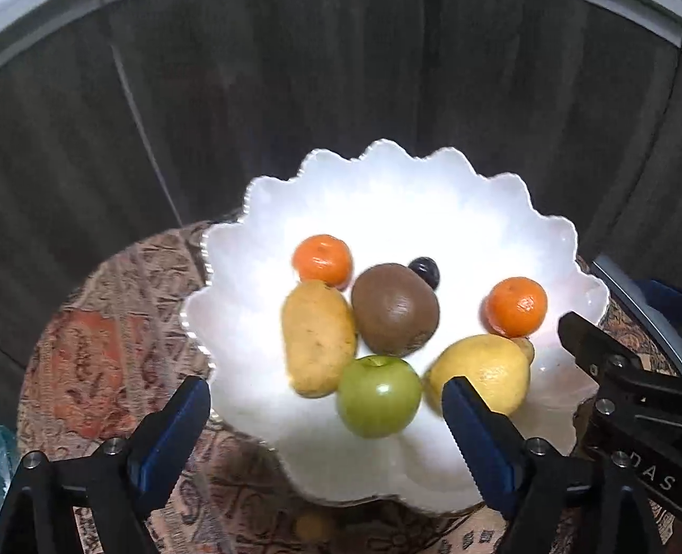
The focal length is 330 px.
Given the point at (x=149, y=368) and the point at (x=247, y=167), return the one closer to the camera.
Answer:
point at (x=149, y=368)
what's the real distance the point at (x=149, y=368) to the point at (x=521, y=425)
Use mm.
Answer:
267
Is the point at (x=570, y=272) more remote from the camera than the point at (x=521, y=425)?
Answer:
yes
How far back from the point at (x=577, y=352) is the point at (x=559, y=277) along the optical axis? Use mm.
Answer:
97
